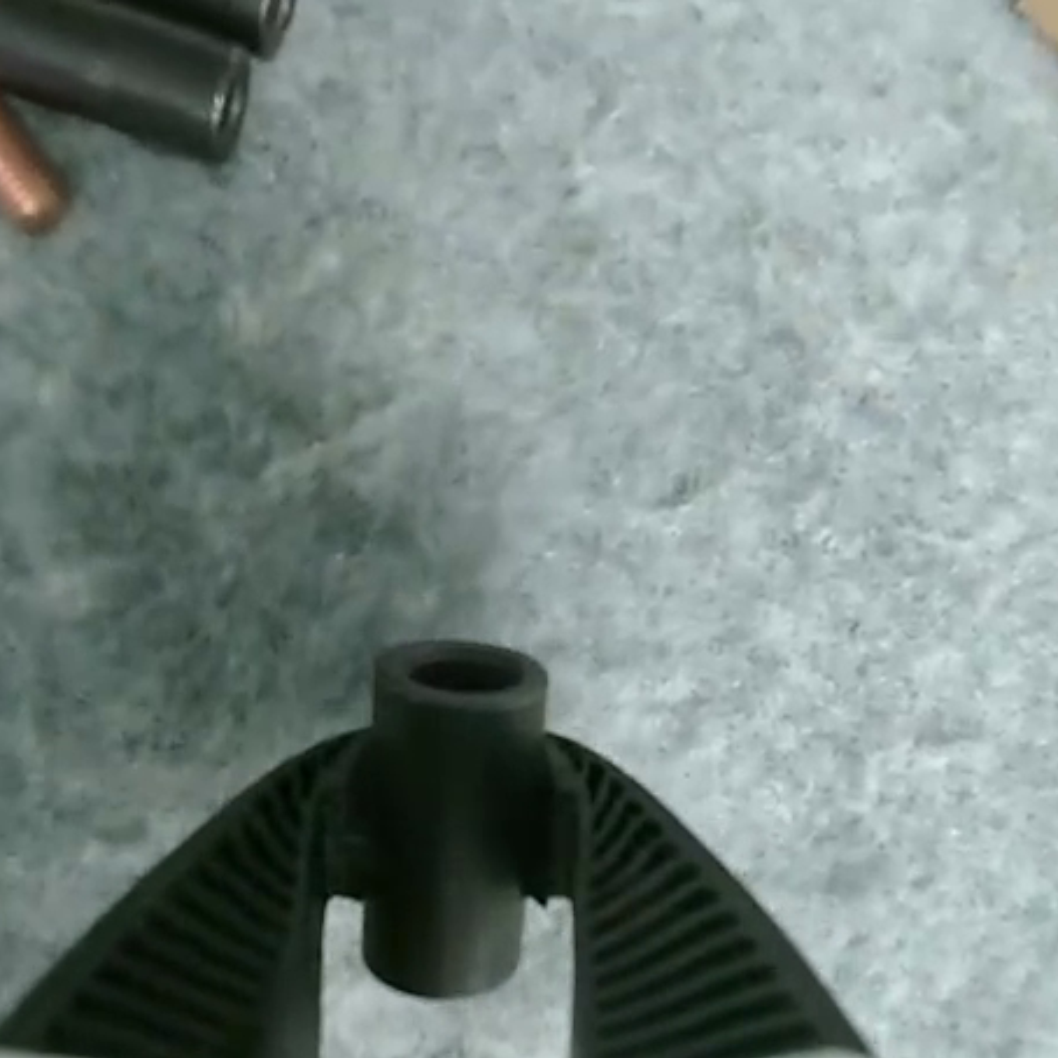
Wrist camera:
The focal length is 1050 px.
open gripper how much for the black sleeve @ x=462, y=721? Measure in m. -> 0.024 m
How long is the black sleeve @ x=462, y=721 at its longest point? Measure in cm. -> 3.8 cm
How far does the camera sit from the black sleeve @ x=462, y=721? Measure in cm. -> 10.6 cm
